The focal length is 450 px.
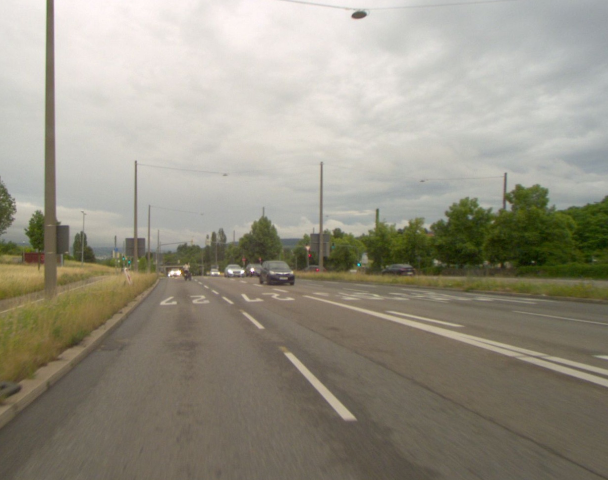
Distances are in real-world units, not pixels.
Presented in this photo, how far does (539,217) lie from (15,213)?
4732cm

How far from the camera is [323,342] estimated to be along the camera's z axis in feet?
29.7

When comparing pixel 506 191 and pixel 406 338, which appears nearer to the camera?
pixel 406 338

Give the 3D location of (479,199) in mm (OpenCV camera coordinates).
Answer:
(20881, -4820, 61965)

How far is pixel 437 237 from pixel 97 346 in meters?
57.8

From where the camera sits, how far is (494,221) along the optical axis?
51758 millimetres

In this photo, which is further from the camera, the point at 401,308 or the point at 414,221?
the point at 414,221

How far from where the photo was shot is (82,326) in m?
8.39

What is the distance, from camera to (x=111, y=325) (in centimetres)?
998

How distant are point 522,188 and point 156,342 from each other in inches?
1999

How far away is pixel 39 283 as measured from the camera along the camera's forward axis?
2454 centimetres

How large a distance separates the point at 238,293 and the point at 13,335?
17.2 meters

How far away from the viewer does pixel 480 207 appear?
61588 millimetres

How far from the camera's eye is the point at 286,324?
37.1 feet

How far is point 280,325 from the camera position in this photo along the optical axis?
36.5 ft

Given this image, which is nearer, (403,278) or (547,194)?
(403,278)

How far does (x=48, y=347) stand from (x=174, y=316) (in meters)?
6.57

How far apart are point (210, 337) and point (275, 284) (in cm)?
2000

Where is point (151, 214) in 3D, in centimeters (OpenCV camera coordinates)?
(-2576, -419, 7187)

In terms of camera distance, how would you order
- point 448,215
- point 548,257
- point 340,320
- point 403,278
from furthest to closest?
point 448,215 → point 548,257 → point 403,278 → point 340,320

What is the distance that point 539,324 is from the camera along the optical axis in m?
12.6

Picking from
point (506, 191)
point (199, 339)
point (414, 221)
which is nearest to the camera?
point (199, 339)

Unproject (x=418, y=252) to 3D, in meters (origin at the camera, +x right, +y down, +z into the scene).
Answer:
(15.59, 2.02, 69.82)
